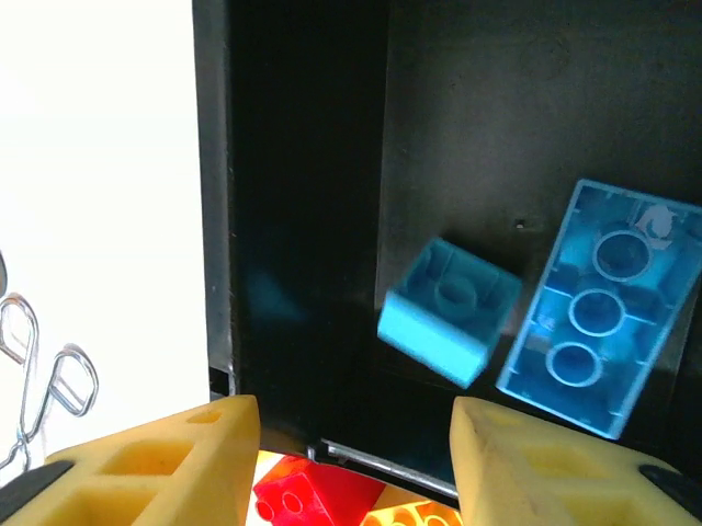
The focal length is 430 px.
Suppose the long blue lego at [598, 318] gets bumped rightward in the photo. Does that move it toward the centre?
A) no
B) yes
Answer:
A
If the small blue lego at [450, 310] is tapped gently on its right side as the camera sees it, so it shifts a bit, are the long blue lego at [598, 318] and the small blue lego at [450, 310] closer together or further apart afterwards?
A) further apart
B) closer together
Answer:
A
